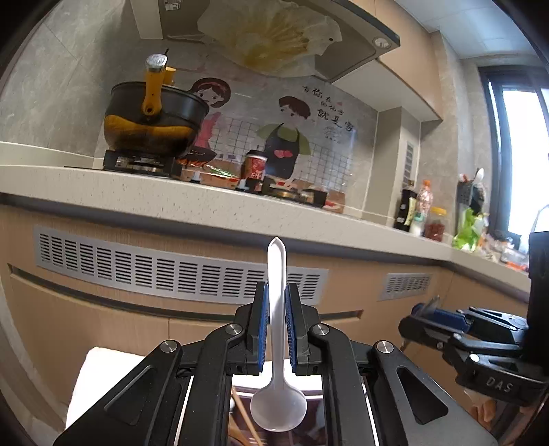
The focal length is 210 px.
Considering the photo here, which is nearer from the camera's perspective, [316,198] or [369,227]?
[369,227]

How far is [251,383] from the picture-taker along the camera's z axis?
319 mm

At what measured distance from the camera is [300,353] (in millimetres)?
70

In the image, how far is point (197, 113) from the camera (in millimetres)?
452

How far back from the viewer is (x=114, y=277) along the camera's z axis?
0.264 metres

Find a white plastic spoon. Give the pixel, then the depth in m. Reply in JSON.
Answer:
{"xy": [277, 405], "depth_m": 0.090}

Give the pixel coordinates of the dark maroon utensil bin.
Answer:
(309, 432)

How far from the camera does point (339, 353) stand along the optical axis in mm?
66

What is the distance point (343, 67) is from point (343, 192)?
640 mm

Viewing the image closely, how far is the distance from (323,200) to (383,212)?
1.777 ft

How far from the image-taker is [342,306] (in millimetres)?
439

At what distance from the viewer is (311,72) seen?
29.39 inches

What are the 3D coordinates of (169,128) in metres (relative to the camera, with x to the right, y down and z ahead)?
(-0.244, -0.238, 0.401)

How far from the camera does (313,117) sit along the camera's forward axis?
89.9cm

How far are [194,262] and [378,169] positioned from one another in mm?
1061

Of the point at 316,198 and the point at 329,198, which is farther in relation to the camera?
the point at 329,198

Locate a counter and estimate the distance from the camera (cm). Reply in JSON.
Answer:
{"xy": [172, 192], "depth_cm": 25.4}

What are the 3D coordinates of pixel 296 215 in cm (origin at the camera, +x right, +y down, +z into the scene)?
(3.3, -2.5, 32.4)

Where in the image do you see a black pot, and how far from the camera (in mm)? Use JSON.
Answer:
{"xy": [152, 120], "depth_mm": 360}

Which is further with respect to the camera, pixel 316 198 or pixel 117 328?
pixel 316 198

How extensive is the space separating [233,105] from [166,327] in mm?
846
